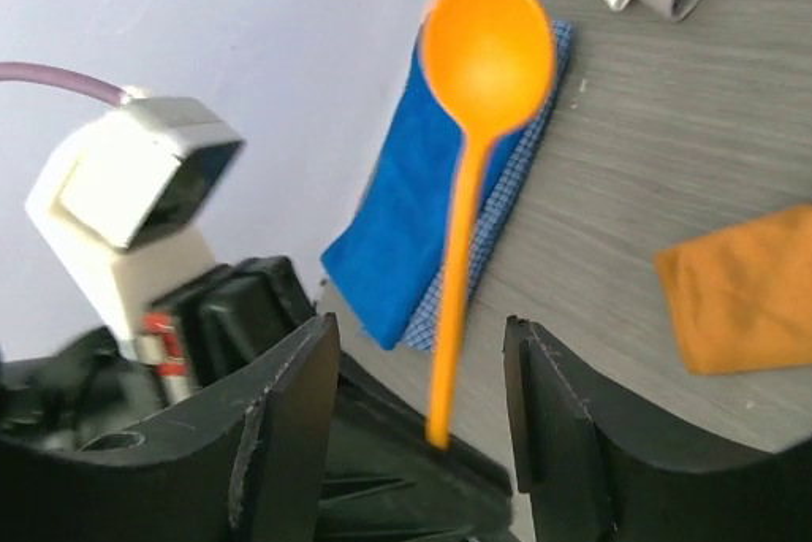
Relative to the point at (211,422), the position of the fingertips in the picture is higher.
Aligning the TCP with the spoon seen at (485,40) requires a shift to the right.
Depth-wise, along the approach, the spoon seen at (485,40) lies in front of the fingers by 7.9 centimetres.
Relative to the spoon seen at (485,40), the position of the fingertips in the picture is lower.
